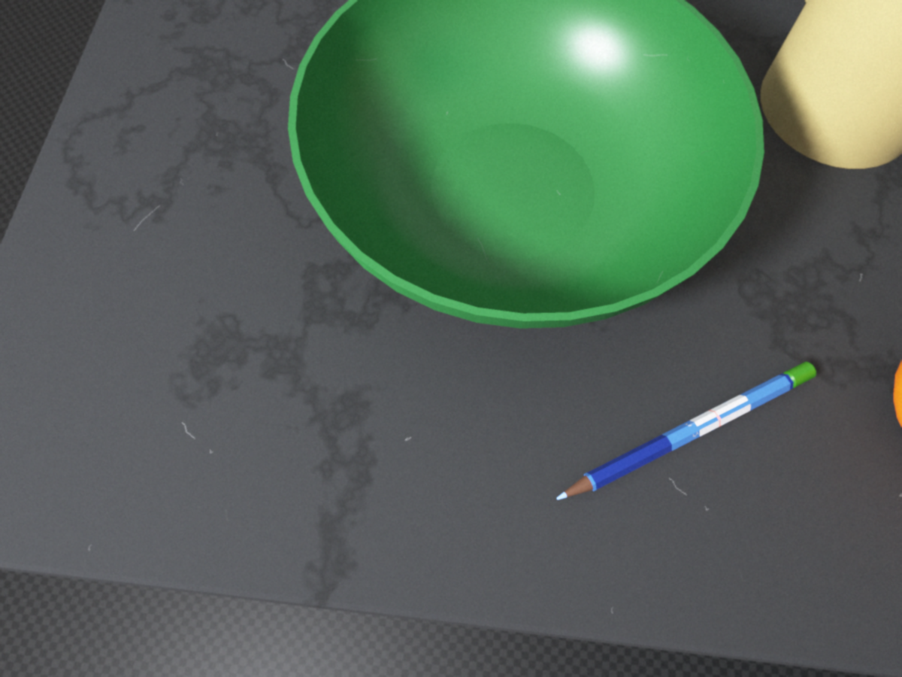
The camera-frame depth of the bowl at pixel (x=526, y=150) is 34.8 centimetres.
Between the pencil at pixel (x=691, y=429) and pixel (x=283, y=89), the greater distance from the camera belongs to pixel (x=283, y=89).
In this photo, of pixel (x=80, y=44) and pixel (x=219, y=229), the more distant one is pixel (x=80, y=44).
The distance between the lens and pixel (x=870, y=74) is 30.4 centimetres.
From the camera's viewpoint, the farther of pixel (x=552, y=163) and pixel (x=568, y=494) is pixel (x=552, y=163).
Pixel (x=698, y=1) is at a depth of 39.8 centimetres.
